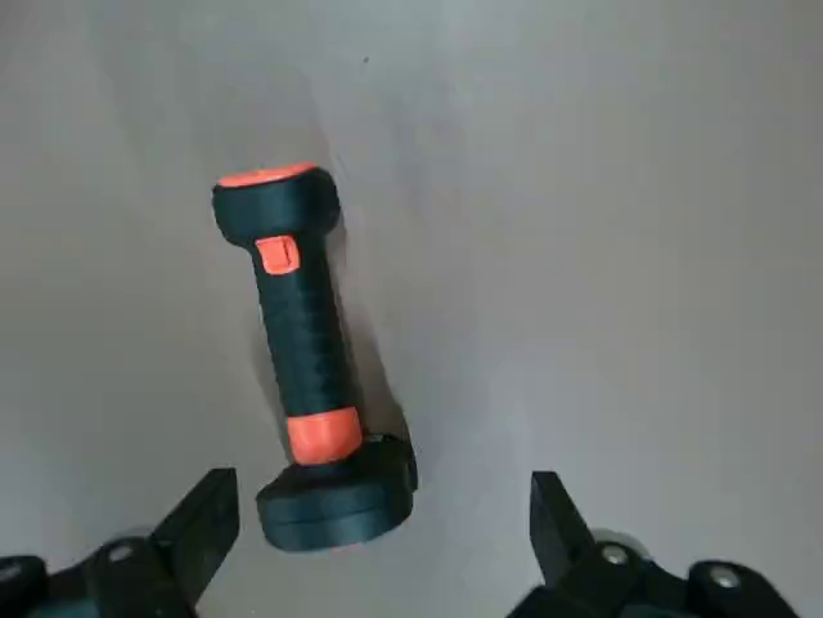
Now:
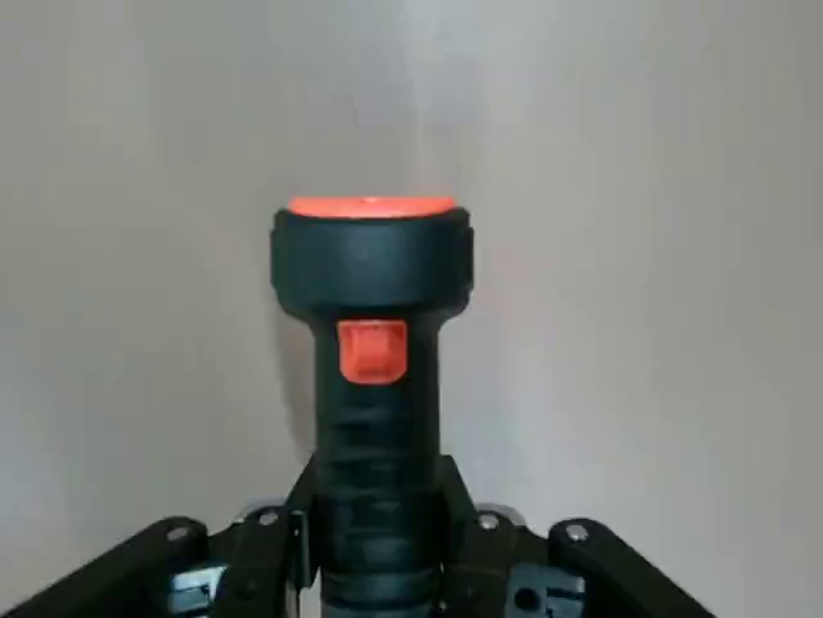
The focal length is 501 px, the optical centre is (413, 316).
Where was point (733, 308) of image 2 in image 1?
[687, 314]
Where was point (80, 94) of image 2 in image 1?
[112, 189]
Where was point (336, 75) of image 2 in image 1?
[329, 153]
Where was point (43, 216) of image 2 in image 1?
[84, 295]
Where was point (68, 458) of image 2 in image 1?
[116, 506]
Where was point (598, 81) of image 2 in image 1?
[549, 138]
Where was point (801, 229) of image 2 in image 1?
[734, 243]
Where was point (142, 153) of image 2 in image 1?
[167, 233]
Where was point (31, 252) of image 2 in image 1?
[75, 327]
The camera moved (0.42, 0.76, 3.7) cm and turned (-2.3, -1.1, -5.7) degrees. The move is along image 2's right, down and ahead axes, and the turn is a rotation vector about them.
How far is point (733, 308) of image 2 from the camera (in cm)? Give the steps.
Match in image 1: (687, 314)
Lens distortion: small
Without the rotation = (687, 314) rotated by (2.3, 1.1, 5.7) degrees = (699, 322)
Parallax in x = 699 − 733 = -34 px
Pixels from centre = 699 − 413 = 286 px
Depth = (focal length × move right − pixels from centre × move ahead) / parallax = (501 × 0.42 − 286 × 3.7) / (-34) = (210.42 − 1058.2) / (-34) = -847.78 / (-34) = 24.9 cm
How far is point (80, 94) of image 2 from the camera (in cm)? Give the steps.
Match in image 1: (112, 189)
Lens distortion: small
Without the rotation = (112, 189) rotated by (2.3, 1.1, 5.7) degrees = (136, 140)
Parallax in x = 136 − 80 = 56 px
Pixels from centre = 136 − 413 = -277 px
Depth = (focal length × move right − pixels from centre × move ahead) / parallax = (501 × 0.42 − (-277) × 3.7) / 56 = (210.42 − (-1024.9)) / 56 = 1235.32 / 56 = 22.1 cm
